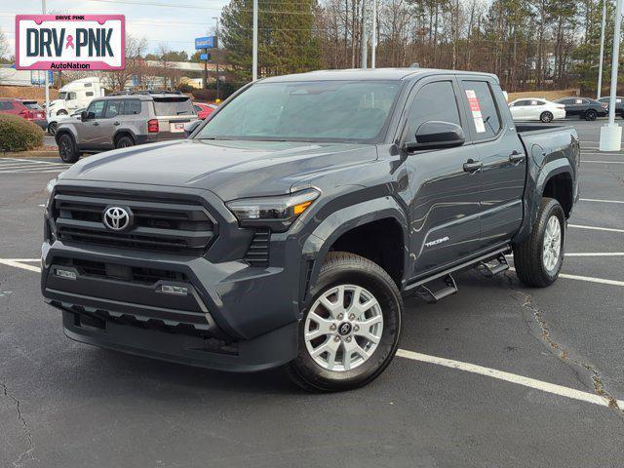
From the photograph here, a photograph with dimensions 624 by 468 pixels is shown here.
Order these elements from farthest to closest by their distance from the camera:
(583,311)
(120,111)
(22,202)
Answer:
(120,111)
(22,202)
(583,311)

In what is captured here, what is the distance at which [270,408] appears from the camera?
4.23 meters

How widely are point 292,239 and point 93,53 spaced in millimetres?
27271

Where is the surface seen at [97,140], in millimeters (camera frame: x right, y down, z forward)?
(-5614, -2431, 20141)

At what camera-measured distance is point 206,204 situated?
3.88m

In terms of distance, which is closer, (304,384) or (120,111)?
(304,384)

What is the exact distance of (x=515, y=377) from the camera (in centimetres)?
473

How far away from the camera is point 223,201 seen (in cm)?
391

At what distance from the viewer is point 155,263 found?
392 cm

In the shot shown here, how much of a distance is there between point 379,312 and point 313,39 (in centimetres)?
7423

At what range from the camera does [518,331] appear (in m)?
5.70

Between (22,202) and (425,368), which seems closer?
(425,368)

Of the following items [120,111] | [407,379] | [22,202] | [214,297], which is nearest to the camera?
[214,297]

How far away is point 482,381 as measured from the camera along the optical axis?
15.3 ft

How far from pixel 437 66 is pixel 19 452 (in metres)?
78.4

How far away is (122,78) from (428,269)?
7183 centimetres

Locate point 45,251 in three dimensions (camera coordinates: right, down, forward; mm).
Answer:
(-1529, 98, 4422)

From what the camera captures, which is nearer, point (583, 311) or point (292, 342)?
point (292, 342)

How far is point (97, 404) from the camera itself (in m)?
4.29

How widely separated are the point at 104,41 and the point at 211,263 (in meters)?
27.2

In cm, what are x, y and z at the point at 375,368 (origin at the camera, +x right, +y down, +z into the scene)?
(37, 78, 451)

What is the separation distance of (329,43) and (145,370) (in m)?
74.0

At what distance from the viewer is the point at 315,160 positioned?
14.5 ft
